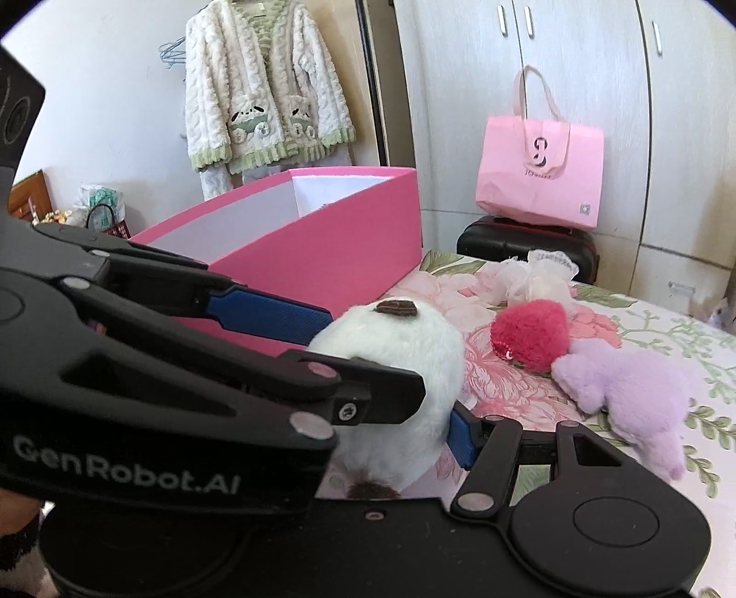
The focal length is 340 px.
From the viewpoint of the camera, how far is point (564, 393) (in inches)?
8.18

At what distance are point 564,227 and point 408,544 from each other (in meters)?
0.883

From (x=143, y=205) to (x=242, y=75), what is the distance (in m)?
0.774

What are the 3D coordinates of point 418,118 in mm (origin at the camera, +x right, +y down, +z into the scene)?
(136, -618, 880)

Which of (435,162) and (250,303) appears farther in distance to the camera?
(435,162)

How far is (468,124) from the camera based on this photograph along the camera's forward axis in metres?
0.817

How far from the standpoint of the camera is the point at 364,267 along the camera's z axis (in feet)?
0.991

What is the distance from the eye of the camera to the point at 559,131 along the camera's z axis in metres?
0.637

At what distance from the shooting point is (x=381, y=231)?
30.8cm

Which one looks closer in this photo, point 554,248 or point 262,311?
point 262,311

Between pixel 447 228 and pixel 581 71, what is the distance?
0.658 metres

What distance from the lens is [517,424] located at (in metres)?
0.094

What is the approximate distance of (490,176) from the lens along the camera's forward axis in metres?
0.760

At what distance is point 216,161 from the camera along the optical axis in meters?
0.803

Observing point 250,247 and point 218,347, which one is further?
point 250,247

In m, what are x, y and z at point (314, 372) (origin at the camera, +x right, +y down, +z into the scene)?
(-0.013, 0.010, 0.076)

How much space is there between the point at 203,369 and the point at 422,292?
289 millimetres

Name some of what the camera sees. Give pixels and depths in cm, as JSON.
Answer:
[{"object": "knit jacket", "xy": [262, 92], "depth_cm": 81.1}]
